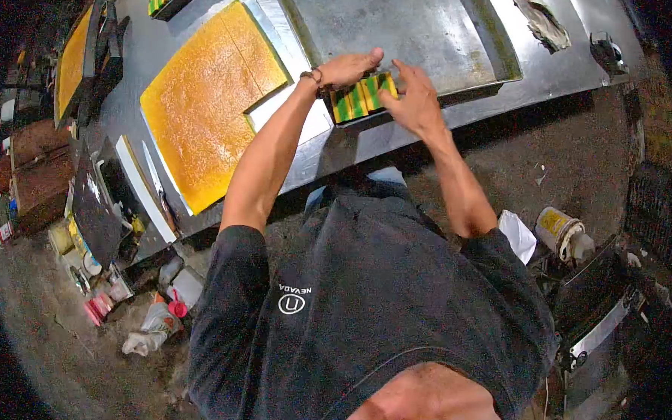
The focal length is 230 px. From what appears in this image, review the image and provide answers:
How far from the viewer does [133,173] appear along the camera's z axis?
54.9 cm

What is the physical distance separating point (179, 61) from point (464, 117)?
722 millimetres

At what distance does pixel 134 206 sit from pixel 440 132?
0.96 meters

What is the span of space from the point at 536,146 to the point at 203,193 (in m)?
1.87

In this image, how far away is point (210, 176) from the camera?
1.686 ft

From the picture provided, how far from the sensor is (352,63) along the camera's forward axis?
29.3 centimetres

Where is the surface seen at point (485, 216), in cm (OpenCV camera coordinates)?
(23.8, 1.2, 31.3)

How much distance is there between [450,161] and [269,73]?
1.304ft

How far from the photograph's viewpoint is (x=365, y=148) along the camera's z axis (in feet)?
1.61

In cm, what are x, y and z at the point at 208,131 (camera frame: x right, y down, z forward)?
(-30.6, -18.6, 47.0)

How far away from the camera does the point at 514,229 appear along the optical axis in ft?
3.86

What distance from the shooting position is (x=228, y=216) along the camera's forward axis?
0.28m

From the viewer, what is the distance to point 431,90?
11.82 inches

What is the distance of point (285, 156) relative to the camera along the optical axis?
0.31 metres

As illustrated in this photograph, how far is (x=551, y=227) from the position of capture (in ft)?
3.50

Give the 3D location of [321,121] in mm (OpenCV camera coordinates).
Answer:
(-32, -192, 478)

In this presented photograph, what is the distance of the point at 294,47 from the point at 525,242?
1579 millimetres
